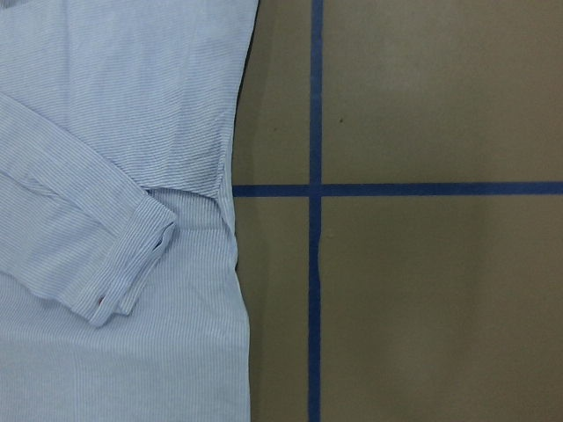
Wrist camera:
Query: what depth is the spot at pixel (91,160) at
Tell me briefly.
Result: Approximately 14.0 in.
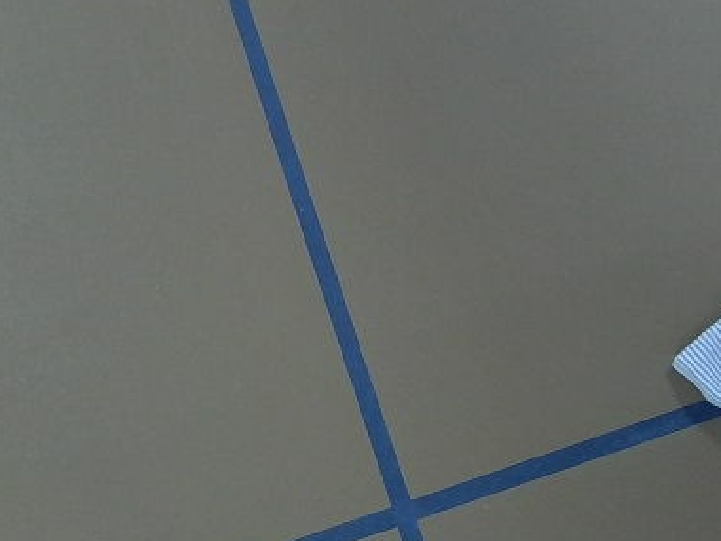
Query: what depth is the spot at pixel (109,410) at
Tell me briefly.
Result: Approximately 17.9 in.
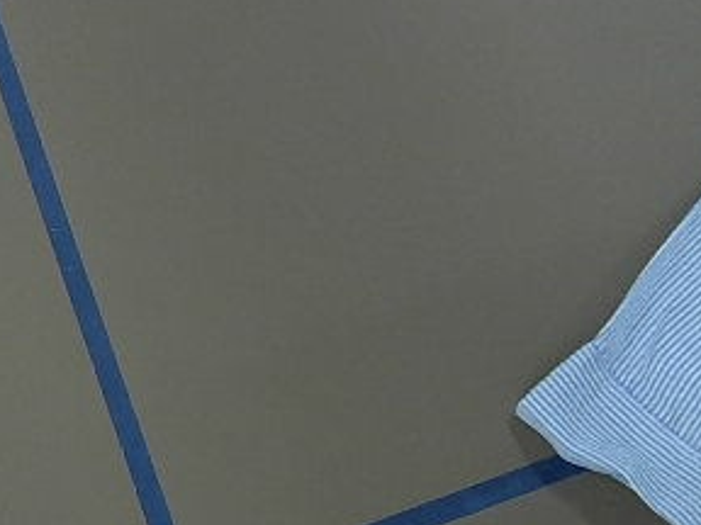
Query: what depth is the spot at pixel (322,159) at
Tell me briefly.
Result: Approximately 18.8 in.
